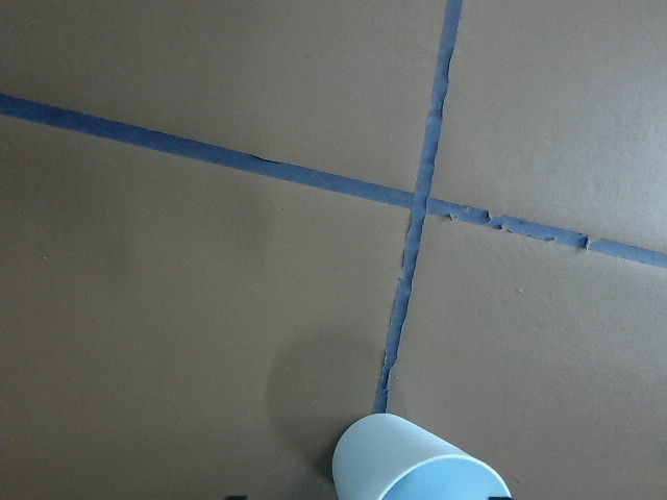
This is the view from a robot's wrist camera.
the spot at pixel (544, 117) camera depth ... 31.9cm
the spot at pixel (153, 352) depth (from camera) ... 26.2cm
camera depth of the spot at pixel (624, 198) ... 33.8cm
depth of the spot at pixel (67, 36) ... 24.6cm
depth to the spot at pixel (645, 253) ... 34.5cm
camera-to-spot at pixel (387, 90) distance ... 29.1cm
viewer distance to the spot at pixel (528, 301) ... 32.1cm
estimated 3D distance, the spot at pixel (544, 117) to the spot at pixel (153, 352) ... 28.2cm
